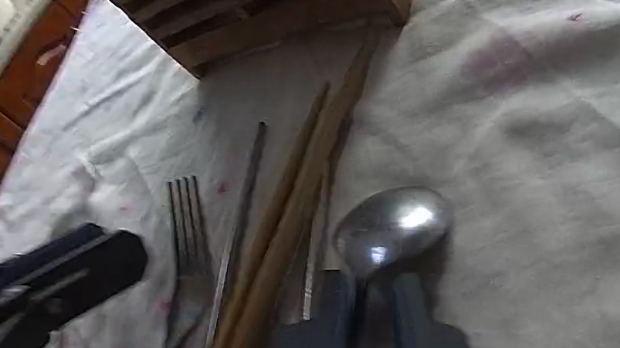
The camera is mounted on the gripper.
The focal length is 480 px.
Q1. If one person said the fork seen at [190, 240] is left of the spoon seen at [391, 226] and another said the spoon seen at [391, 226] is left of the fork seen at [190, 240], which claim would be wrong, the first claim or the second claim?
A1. the second claim

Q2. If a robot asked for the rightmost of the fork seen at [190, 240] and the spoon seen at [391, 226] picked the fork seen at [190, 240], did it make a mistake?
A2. yes

